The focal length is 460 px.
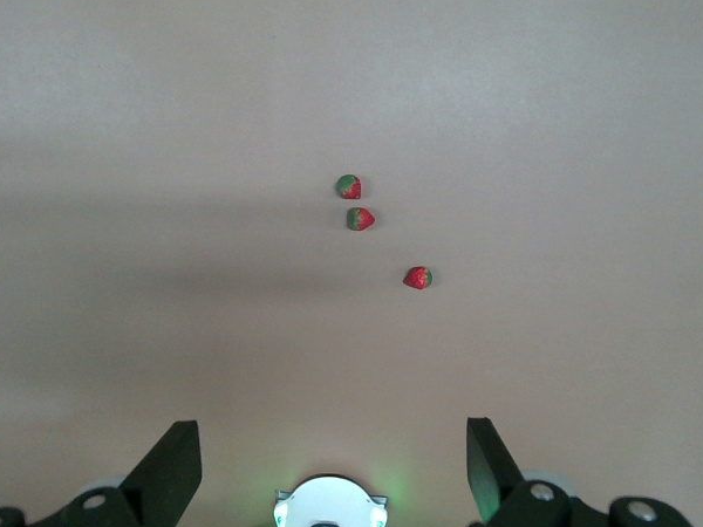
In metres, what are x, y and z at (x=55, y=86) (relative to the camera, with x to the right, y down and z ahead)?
(-0.395, -0.237, 0.610)

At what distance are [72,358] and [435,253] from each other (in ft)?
1.941

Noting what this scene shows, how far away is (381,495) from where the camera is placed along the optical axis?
0.766m

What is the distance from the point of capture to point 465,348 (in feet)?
2.235

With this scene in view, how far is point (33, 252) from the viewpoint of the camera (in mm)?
677

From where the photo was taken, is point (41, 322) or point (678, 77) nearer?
point (678, 77)

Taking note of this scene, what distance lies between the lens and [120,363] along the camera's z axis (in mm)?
723

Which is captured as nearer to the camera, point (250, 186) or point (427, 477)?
point (250, 186)

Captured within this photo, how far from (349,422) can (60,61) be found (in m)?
0.658

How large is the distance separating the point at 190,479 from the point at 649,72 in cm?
67.6

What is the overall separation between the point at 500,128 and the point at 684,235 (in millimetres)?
303

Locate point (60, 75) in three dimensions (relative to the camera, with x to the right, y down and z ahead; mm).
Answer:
(-386, -250, 605)

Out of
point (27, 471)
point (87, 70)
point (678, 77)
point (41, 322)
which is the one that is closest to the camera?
point (678, 77)

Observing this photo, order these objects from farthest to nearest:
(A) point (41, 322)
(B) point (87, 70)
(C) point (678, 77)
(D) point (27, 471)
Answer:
1. (D) point (27, 471)
2. (A) point (41, 322)
3. (B) point (87, 70)
4. (C) point (678, 77)

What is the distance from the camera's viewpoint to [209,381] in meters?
0.722

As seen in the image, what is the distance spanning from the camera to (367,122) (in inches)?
23.60

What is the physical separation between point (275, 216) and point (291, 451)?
393 millimetres

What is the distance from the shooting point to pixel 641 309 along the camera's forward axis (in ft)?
2.125

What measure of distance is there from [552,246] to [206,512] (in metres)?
0.726

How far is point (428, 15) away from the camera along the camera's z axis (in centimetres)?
55.9

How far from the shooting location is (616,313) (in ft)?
2.136

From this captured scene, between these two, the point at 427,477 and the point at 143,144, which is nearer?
the point at 143,144

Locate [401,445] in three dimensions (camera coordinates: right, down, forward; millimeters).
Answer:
(81, 297, 736)
